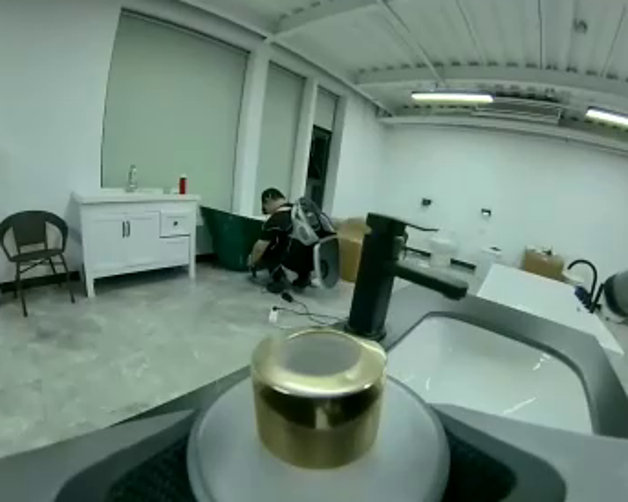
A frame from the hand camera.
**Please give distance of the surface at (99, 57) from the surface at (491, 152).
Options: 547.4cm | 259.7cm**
547.4cm

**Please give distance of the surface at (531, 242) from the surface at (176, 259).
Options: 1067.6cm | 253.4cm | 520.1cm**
520.1cm

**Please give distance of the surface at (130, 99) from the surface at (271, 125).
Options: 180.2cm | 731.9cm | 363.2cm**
180.2cm

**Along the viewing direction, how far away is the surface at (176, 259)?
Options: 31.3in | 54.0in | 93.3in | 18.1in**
93.3in

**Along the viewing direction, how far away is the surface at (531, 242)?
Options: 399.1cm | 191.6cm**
399.1cm

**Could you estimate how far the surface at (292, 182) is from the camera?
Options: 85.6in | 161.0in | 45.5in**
161.0in

